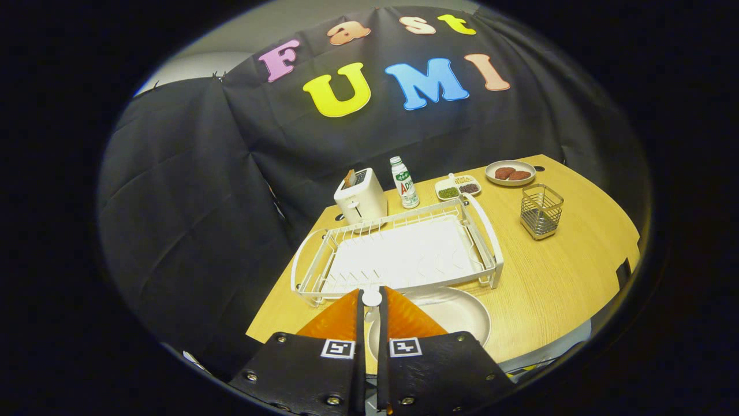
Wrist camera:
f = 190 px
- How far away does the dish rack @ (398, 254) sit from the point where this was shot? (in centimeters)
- 42.6 cm
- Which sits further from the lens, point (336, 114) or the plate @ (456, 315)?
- point (336, 114)
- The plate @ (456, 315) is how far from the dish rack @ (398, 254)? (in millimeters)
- 215 mm
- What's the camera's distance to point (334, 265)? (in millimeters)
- 469 mm
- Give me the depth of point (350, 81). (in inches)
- 26.2 in
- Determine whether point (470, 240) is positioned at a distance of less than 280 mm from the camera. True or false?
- false
